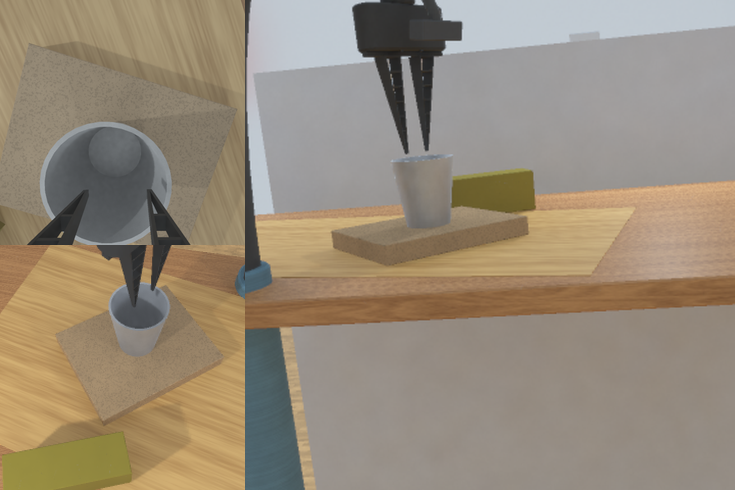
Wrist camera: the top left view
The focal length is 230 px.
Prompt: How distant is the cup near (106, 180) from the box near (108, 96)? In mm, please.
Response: 80 mm

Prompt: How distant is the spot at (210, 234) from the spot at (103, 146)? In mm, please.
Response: 165 mm

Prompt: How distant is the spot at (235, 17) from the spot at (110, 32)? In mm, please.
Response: 128 mm

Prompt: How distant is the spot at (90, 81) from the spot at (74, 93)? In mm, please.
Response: 19 mm

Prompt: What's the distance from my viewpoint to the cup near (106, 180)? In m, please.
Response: 0.223 m

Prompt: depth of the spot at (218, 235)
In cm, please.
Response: 26.6 cm

